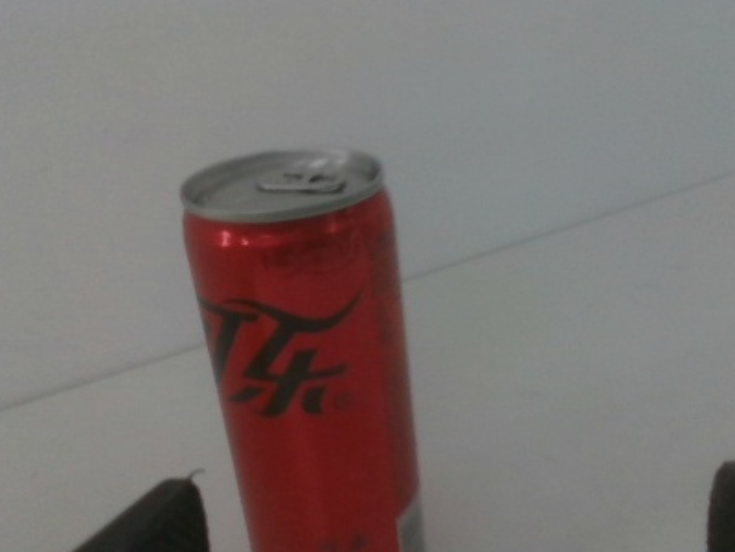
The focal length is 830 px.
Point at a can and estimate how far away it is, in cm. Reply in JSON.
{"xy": [311, 385], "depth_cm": 21.6}
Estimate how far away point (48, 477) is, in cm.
35.4
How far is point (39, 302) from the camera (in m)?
0.39
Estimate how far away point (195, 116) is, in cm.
38.5
